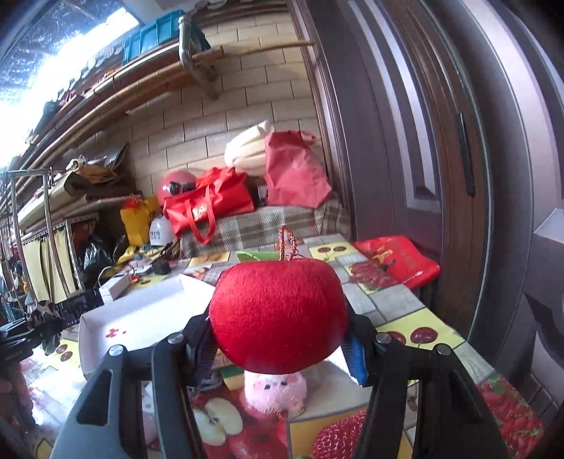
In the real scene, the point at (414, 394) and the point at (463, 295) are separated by 27.1 cm, point to point.
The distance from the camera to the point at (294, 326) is 7.6 cm.
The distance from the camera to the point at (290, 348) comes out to 7.7 cm.
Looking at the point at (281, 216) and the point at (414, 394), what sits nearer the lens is the point at (414, 394).
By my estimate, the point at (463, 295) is 29.9 cm from the camera.
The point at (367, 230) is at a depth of 84.8 cm.
